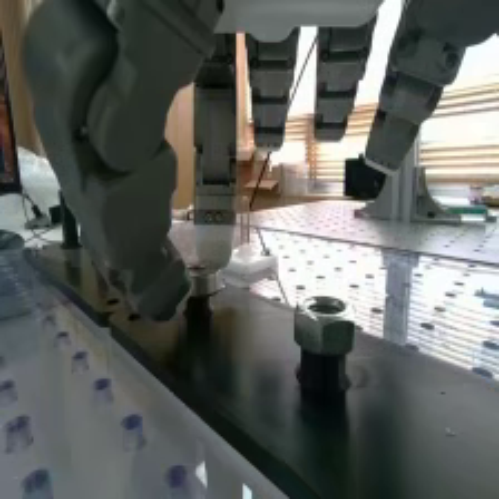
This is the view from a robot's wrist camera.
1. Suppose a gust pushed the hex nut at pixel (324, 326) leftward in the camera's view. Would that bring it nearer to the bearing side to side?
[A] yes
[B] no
[A]
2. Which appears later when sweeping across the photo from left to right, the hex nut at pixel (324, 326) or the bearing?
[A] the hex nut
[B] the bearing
[A]
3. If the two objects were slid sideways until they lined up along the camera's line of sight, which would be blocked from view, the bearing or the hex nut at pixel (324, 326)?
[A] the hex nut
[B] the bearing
[B]
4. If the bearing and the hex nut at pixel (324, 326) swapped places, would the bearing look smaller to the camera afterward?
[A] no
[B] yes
[A]
